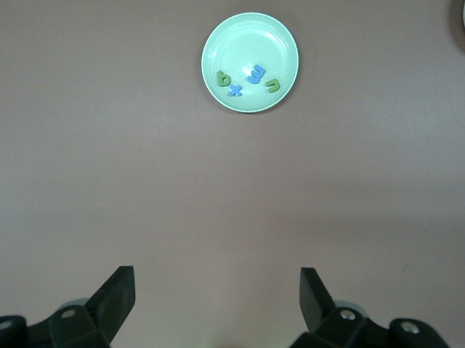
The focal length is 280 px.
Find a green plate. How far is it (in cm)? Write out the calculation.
Position in the image: (251, 54)
Edges: (201, 62), (298, 62)
Size in pixels = 298 − 201 = 97 px
True size ≈ 19.9 cm
Distance from the camera = focal length × true size ÷ size in pixels = 280 × 19.9 ÷ 97 = 57.4 cm
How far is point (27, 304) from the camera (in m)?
0.71
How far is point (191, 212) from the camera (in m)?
0.65
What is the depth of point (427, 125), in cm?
58.1
